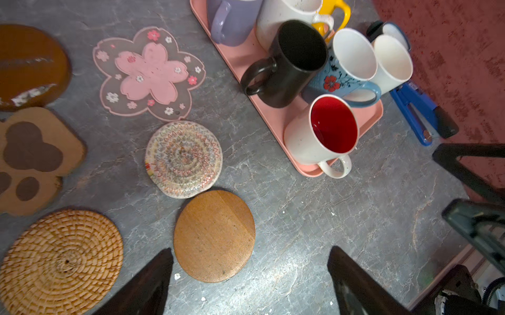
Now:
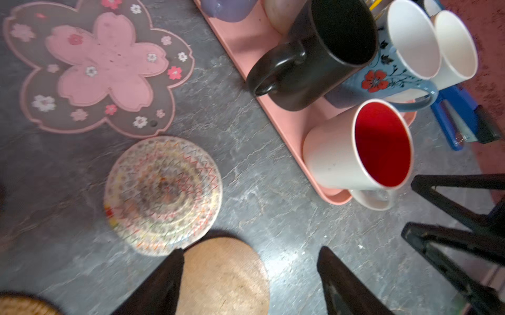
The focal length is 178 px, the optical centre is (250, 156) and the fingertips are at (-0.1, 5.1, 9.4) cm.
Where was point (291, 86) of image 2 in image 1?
[272, 88]
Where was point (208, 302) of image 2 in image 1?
[210, 233]
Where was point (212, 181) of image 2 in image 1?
[216, 152]
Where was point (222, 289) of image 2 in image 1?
[220, 225]
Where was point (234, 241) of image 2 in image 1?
[230, 194]
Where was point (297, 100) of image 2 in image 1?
[278, 99]
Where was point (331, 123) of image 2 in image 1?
[302, 113]
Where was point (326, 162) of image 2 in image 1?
[297, 140]
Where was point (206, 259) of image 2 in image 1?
[210, 203]
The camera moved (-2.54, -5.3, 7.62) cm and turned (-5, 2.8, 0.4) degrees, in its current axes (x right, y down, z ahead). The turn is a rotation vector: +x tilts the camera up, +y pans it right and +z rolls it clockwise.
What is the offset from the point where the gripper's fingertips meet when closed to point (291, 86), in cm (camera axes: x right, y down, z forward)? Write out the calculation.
Same point in image 1: (272, 88)
Lens distortion: small
Corrected for the turn = (272, 88) rotated by (5, -2.8, -0.4) degrees = (263, 70)
Disparity in x = 263 − 291 = -28 px
Pixels from centre = 263 − 250 = 13 px
Depth = (focal length × move right − pixels from centre × move ahead) ÷ disparity = (178 × (-2.54) − 13 × 7.62) ÷ (-28) = (-452.12 − 99.06) ÷ (-28) = -551.18 ÷ (-28) = 19.7 cm
Right of the camera ≈ 4.5 cm
Down from the camera ≈ -7.3 cm
From the fingertips = (right, down, depth) − fingertips = (4.5, -7.3, 19.7) − (-0.1, 5.1, 9.4) = (4.6, -12.4, 10.3) cm
Would closing now pinch that exact spot? no
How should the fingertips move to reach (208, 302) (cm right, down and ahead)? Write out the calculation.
Same point in image 1: (210, 233)
Lens distortion: small
Corrected for the turn = (210, 233) rotated by (5, -2.8, -0.4) degrees = (203, 216)
Disparity in y = 216 − 302 = -86 px
Pixels from centre = 216 − 156 = 60 px
Depth = (focal length × move down − pixels from centre × move ahead) ÷ disparity = (178 × (-5.3) − 60 × 7.62) ÷ (-86) = (-943.4 − 457.2) ÷ (-86) = -1400.6 ÷ (-86) = 16.3 cm
Right of the camera ≈ -3.9 cm
Down from the camera ≈ 12.6 cm
From the fingertips = (right, down, depth) − fingertips = (-3.9, 12.6, 16.3) − (-0.1, 5.1, 9.4) = (-3.8, 7.5, 6.9) cm
Would closing now pinch that exact spot? no
